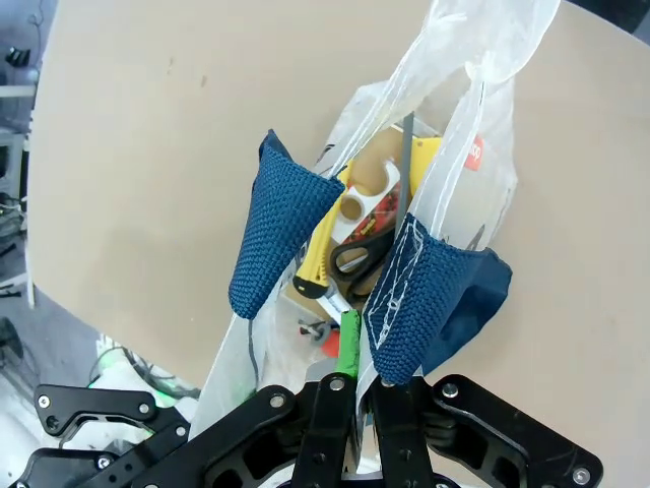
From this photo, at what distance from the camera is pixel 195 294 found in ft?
1.443

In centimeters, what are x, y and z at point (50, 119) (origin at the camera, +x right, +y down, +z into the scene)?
(-44.6, -21.3, 44.7)

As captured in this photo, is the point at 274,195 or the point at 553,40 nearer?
the point at 274,195

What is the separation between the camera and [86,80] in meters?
0.411

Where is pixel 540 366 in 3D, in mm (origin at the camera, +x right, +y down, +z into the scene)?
(241, 130, 348)

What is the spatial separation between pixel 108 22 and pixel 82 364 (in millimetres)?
2278

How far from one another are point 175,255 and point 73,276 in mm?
244

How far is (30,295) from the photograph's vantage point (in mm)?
1968

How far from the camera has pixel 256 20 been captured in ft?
1.101

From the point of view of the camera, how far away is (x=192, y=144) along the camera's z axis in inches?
15.36

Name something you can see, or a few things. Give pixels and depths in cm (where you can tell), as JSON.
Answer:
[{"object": "red-patterned packet", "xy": [384, 211]}, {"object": "tan bench", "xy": [152, 153], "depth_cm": 40.7}, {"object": "shopping bag", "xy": [476, 61]}]

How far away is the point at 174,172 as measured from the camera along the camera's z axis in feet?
1.328

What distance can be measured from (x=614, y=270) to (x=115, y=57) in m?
0.661

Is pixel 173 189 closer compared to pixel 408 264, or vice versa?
pixel 408 264

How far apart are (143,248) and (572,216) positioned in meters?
0.507

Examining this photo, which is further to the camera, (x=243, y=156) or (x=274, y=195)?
(x=243, y=156)

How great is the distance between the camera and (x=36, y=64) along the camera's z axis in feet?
5.027

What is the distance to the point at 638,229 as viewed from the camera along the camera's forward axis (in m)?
0.285
